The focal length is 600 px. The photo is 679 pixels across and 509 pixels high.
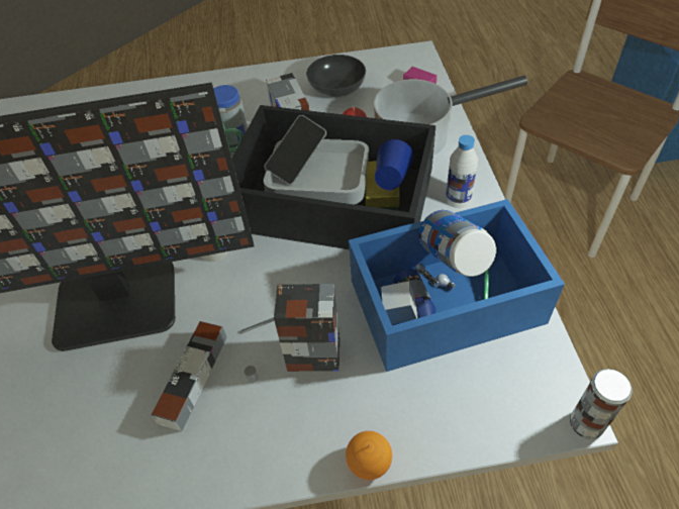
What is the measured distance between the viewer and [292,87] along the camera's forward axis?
1397mm

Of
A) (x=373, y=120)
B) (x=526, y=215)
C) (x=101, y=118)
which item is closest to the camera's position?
(x=101, y=118)

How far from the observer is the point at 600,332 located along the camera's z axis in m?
2.080

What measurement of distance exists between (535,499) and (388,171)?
46.13 inches

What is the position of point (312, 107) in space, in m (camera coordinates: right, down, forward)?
(-0.066, -0.361, 1.461)

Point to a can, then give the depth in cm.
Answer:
(600,403), 82.3 cm

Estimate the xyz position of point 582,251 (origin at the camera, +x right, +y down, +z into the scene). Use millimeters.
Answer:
(943, -10, 2306)

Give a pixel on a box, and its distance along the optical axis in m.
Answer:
(307, 326), 0.898 m

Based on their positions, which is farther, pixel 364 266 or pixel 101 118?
pixel 364 266

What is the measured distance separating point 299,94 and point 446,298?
0.610 meters

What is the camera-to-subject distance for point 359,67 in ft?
4.916

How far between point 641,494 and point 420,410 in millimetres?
1175

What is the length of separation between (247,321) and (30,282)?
0.374m

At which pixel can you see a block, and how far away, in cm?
(399,302), 97.7 cm

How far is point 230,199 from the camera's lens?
96.6cm

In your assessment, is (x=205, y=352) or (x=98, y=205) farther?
(x=205, y=352)

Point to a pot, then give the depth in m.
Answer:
(430,103), 1.379 m

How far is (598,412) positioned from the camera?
0.840 metres

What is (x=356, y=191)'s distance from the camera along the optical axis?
1134 millimetres

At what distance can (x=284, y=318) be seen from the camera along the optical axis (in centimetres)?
88.2

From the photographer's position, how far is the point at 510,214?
1048mm
